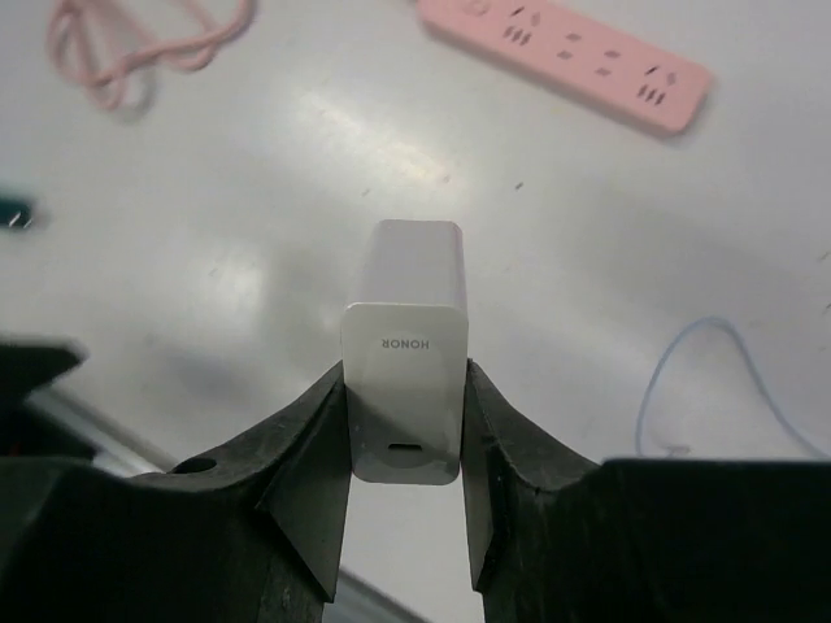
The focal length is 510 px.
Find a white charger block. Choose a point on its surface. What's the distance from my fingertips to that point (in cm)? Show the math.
Where the fingertips would meet: pixel (407, 372), depth ≈ 14.9 cm
White charger block: pixel (405, 377), depth ≈ 12.3 cm
Ahead = object depth − fingertip depth = 12.3 − 14.9 = -2.6 cm
Right of the fingertips ≈ 0.0 cm
Down from the fingertips ≈ -0.2 cm
Straight-line distance = √(ahead² + right² + down²) = √((-2.6)² + 0.0² + (-0.2)²) = 2.6 cm
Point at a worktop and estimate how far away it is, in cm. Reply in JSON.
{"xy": [261, 260], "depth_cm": 41.0}
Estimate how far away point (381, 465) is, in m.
0.13
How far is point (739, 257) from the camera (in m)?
0.36
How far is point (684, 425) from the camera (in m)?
0.38
